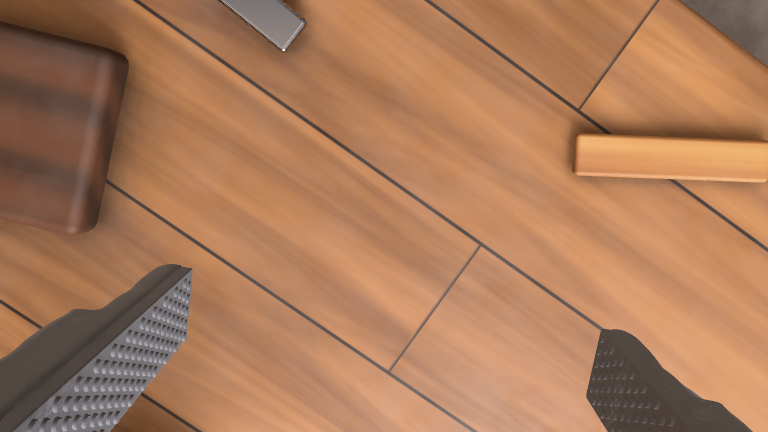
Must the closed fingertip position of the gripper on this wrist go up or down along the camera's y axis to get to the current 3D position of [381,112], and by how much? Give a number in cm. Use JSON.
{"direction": "up", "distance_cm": 10.6}

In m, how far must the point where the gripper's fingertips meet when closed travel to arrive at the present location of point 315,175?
0.24

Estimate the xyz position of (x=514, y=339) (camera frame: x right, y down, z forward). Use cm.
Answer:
(9.0, 8.5, 44.7)

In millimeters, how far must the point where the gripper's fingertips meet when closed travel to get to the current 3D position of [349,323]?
244

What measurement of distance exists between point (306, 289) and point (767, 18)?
1.12 metres

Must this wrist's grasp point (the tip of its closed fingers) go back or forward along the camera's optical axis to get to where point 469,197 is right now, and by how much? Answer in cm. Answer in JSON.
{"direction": "forward", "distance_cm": 23.2}

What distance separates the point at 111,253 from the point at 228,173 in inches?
3.80

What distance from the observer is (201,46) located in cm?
42.4

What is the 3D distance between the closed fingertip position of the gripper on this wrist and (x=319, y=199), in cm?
24.0

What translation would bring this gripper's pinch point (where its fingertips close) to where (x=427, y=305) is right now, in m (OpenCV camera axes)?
(0.027, 0.024, 0.239)

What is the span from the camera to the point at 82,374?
5.12 inches

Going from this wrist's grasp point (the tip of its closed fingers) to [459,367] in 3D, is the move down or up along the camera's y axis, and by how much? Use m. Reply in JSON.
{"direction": "down", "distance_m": 0.068}

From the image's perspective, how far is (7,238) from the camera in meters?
0.43

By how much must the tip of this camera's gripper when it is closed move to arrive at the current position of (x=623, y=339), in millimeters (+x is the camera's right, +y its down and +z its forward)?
(69, 0, -11)

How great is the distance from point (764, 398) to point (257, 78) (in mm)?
415

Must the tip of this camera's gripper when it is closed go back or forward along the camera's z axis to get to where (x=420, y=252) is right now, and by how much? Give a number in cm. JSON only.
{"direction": "forward", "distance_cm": 23.5}

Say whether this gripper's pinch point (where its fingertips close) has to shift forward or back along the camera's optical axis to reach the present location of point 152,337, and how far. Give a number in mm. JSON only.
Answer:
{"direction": "back", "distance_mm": 34}

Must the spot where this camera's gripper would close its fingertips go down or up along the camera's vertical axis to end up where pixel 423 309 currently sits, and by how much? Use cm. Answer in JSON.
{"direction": "down", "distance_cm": 2.7}

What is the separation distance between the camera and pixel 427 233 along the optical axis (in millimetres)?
439

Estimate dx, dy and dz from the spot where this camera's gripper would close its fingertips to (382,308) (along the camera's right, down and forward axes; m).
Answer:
(-0.004, 0.026, 0.239)
